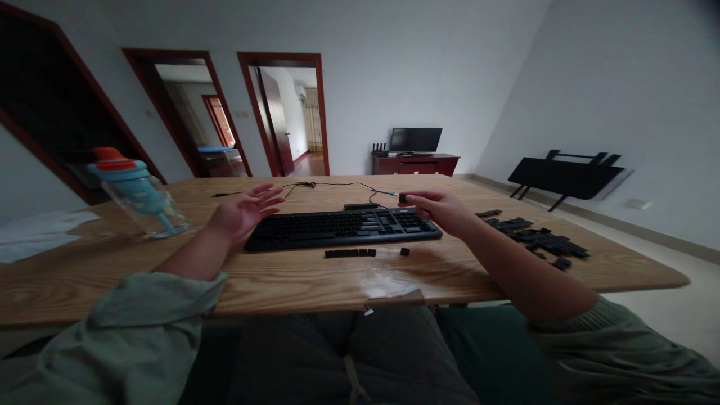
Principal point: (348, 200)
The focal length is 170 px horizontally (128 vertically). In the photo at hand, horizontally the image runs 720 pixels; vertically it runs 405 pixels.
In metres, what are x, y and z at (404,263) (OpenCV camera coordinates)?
(0.102, 0.153, 0.318)

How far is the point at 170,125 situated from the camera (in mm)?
2174

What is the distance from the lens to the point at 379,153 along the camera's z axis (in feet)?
8.061

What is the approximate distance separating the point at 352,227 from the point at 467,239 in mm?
223

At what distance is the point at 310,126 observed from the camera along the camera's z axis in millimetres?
5589

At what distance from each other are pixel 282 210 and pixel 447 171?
8.502 ft

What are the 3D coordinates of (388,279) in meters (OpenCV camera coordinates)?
(0.065, 0.171, 0.284)

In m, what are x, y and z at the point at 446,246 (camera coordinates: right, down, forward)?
(0.204, 0.127, 0.361)

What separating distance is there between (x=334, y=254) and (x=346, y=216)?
14.0 cm

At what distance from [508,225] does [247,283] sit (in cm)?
58.6

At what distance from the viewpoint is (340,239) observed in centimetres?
37.4

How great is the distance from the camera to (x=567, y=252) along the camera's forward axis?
0.342 metres

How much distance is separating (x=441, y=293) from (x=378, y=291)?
95 mm

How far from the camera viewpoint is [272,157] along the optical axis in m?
2.625

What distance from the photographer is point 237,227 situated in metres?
0.306

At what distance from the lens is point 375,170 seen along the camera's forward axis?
2619 millimetres

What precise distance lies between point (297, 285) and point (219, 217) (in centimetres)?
18.9

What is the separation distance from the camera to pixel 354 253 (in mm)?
336
